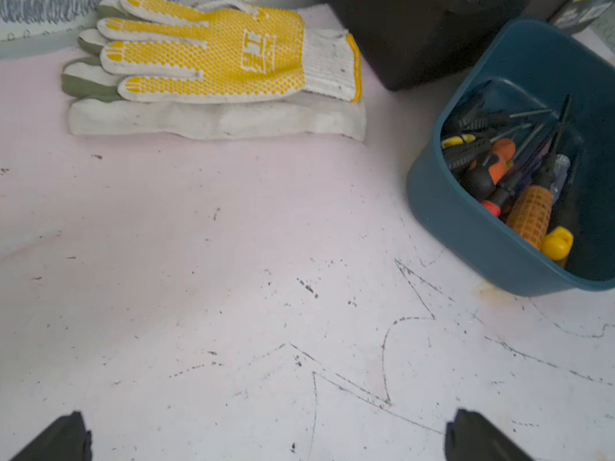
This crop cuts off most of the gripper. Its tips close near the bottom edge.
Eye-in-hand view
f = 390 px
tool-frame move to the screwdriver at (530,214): Right: 23 centimeters, down: 6 centimeters, forward: 25 centimeters.
